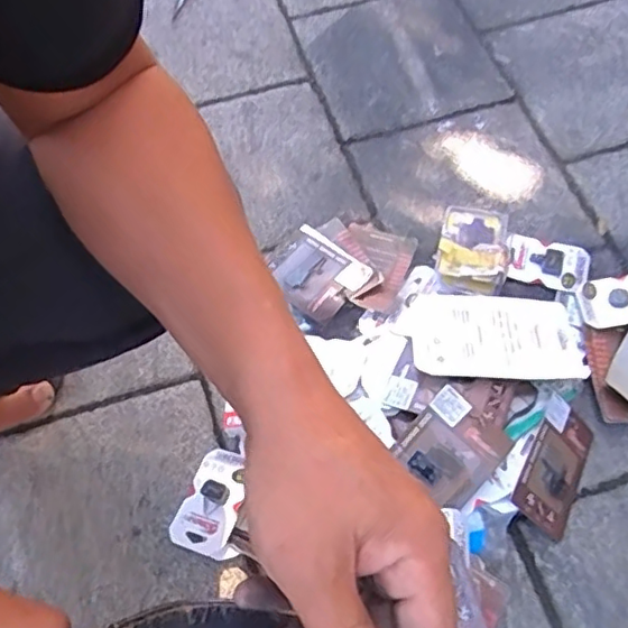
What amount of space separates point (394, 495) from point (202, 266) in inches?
5.59

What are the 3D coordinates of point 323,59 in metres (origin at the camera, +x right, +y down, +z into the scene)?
(0.013, -0.353, 0.928)

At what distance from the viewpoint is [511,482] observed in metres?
0.610

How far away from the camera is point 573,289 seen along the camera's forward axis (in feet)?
2.429

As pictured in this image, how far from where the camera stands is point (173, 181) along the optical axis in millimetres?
344

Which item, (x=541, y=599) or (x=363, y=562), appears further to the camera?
(x=541, y=599)

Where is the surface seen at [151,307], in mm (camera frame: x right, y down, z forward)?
(-89, -3, 367)

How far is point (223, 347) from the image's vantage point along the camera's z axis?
1.035ft

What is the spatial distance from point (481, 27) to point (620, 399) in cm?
56.4

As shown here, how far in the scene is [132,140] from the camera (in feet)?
1.160

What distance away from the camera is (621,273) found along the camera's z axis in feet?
2.481

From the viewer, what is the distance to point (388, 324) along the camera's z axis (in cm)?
71.3

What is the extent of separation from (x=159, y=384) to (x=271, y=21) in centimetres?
56.1

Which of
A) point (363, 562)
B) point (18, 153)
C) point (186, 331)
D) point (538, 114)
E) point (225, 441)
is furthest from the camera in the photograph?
point (538, 114)

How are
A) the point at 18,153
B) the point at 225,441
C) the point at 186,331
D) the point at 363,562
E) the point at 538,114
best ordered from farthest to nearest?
1. the point at 538,114
2. the point at 225,441
3. the point at 18,153
4. the point at 186,331
5. the point at 363,562

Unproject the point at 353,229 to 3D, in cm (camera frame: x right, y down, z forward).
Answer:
(4.7, -9.9, 78.3)

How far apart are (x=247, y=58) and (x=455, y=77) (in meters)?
0.288

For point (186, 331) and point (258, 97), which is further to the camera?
point (258, 97)

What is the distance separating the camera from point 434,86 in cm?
89.7

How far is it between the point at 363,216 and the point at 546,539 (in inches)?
16.03

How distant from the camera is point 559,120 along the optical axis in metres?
0.860

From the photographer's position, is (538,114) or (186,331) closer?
(186,331)

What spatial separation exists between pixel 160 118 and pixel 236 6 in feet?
2.316
